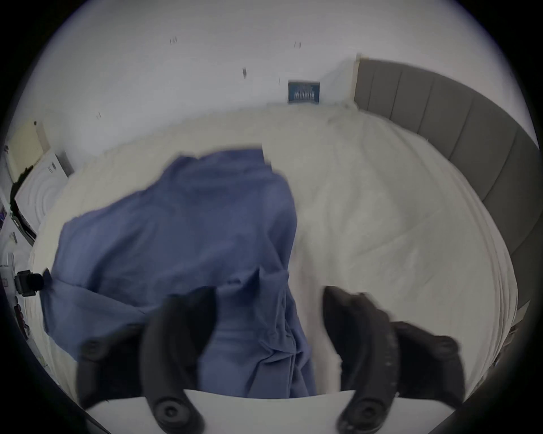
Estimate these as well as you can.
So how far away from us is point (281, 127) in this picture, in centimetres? 38.3
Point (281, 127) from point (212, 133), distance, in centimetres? 19.5
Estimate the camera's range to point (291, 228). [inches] 7.1
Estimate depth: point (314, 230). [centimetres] 18.4
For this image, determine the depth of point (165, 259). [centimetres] 16.3
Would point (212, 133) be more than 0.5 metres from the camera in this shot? No.
